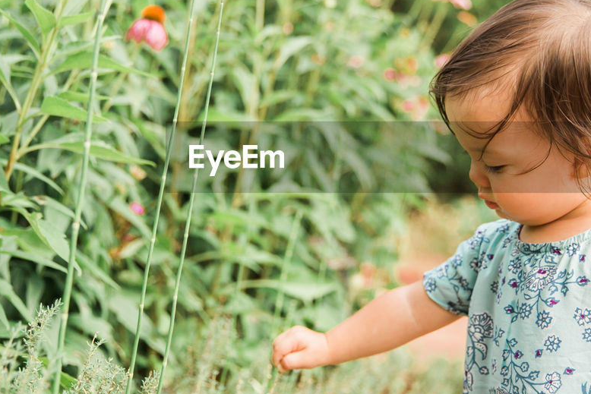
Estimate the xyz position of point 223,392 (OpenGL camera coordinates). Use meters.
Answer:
(-0.19, -0.53, -2.05)

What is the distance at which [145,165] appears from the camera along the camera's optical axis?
208cm

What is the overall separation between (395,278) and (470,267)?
147cm

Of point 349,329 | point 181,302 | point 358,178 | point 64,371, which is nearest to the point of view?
point 349,329

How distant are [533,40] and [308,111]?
107 centimetres

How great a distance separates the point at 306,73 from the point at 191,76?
0.46 meters

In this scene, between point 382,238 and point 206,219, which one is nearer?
point 206,219

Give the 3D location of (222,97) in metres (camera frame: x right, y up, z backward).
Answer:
(-0.22, 0.30, -2.24)

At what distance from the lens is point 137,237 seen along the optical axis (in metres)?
2.01

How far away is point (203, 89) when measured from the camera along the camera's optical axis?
2.20 metres

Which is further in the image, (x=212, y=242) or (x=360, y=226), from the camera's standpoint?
(x=360, y=226)

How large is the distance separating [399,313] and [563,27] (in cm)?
59

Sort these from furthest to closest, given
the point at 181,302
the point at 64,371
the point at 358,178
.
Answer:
the point at 358,178, the point at 181,302, the point at 64,371

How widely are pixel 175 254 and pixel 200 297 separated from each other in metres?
0.24

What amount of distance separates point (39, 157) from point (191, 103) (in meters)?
0.67

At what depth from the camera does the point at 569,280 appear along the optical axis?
3.86 feet

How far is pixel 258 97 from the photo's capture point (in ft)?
7.46

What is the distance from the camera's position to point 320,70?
2.37 m

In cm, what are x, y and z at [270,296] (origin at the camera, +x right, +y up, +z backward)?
(-8, -32, -241)

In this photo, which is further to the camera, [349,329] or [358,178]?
[358,178]

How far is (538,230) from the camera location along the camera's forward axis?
1266 mm

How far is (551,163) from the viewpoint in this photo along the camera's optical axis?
3.80 feet

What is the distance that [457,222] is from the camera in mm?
6309
